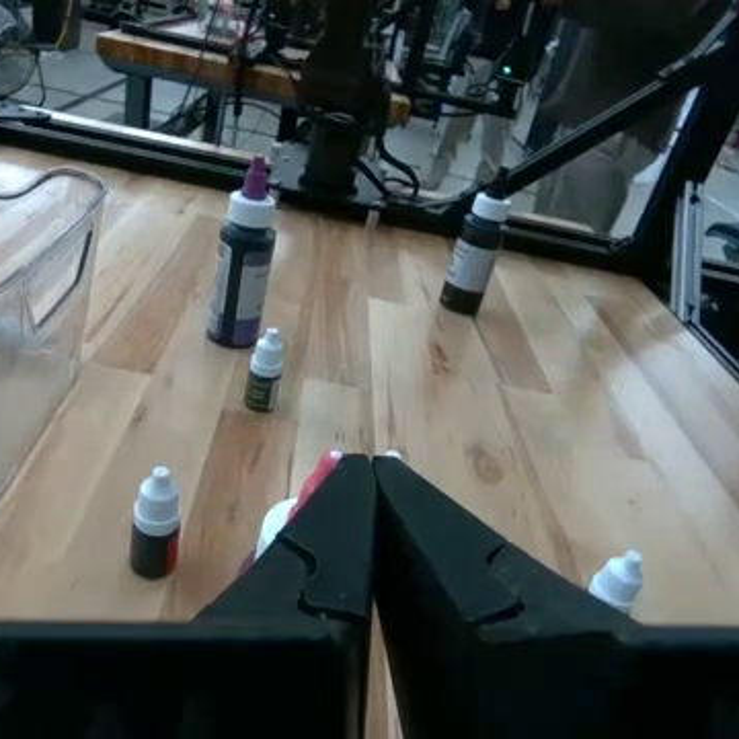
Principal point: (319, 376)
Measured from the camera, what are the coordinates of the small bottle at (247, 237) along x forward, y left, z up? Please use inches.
[15.5, 1.7, 3.2]

